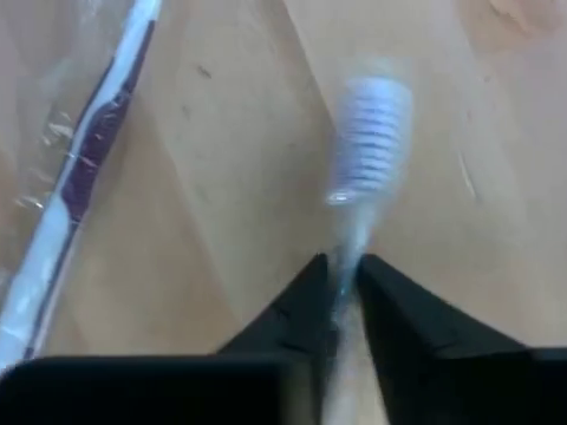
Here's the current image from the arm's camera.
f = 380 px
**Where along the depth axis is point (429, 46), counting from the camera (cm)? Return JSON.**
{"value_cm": 8.6}

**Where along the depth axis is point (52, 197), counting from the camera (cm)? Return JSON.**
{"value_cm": 9.2}

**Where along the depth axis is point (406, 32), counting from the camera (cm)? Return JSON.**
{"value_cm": 8.6}

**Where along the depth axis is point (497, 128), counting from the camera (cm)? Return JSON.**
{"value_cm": 8.6}

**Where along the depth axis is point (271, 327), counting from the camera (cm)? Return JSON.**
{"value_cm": 6.6}

